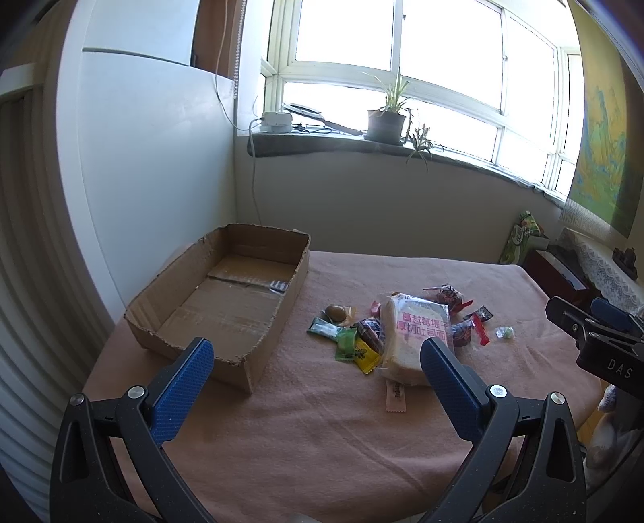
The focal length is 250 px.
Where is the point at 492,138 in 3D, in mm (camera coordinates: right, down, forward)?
(1301, -957, 1305)

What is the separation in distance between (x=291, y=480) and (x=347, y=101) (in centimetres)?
161.1

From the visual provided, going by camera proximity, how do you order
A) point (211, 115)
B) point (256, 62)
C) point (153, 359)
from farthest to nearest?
point (256, 62), point (211, 115), point (153, 359)

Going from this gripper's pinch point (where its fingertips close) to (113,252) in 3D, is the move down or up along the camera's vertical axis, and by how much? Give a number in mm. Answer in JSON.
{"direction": "up", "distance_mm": 56}

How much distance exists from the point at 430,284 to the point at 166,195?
52.5 centimetres

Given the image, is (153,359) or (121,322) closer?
(153,359)

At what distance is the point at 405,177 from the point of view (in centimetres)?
78.1

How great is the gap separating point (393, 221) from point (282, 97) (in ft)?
3.445

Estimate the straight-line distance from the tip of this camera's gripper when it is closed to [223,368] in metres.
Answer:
0.121

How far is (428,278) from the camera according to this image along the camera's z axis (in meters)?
0.427

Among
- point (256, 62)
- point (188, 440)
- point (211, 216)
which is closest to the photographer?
point (188, 440)

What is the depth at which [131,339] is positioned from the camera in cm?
25.5

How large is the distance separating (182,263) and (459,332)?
1.299ft

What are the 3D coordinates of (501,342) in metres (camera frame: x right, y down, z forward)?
(0.284, 0.115, 0.292)

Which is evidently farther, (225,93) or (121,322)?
(225,93)

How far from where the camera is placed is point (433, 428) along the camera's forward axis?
0.196m

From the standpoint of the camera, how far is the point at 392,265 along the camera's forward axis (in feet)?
1.500

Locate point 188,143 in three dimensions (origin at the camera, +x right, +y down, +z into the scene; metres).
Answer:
(-0.285, -0.273, 0.445)

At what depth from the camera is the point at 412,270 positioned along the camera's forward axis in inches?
17.69

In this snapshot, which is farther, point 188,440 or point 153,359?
point 153,359

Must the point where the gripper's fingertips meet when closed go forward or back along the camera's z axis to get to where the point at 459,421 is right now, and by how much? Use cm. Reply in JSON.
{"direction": "back", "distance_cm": 6.8}

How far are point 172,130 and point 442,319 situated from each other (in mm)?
557

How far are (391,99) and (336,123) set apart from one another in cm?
39.9

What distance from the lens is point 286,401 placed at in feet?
0.731

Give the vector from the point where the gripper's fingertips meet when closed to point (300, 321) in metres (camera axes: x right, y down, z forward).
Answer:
(-0.022, 0.038, 0.197)

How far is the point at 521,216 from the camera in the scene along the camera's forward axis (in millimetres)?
819

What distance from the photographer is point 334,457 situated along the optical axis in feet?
0.576
